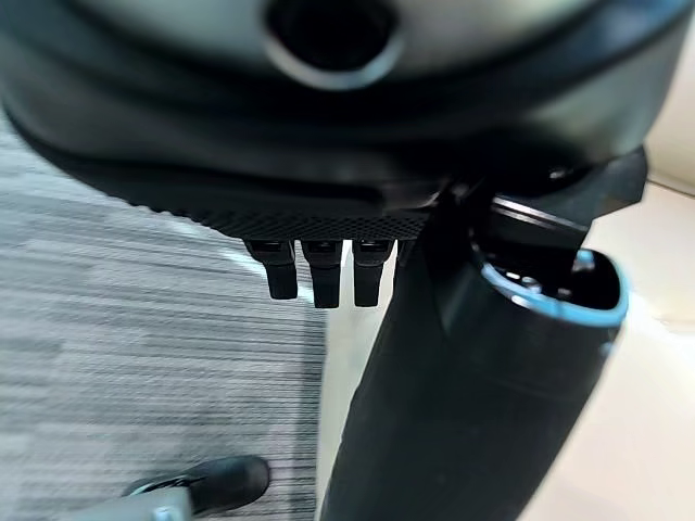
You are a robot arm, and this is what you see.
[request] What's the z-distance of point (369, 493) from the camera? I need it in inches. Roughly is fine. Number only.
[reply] 3
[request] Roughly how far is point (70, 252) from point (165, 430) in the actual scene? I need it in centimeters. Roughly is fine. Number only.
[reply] 37
